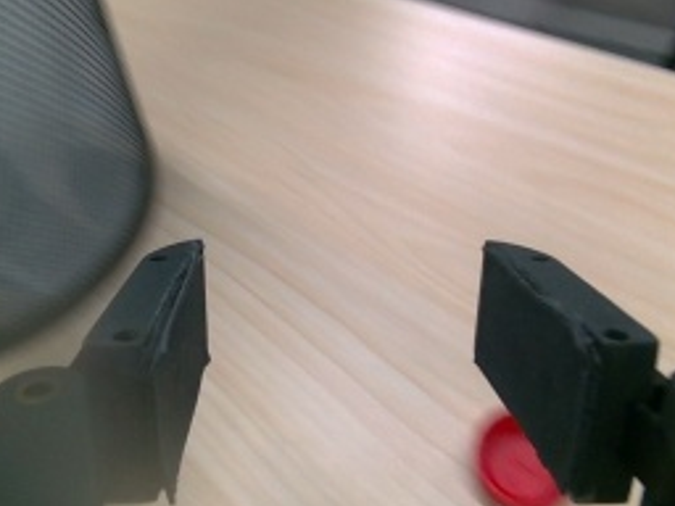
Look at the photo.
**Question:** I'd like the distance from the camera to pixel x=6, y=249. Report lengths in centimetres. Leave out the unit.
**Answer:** 21.8

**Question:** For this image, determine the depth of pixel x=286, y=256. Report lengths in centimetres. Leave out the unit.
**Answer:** 26.5

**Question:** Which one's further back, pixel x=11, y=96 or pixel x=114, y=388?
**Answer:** pixel x=11, y=96

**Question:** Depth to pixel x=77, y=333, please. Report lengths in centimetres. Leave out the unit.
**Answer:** 24.8

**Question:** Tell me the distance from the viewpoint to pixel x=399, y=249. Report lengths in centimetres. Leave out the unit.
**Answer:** 26.2

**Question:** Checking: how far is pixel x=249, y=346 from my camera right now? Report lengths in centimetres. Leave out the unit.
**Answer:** 23.7

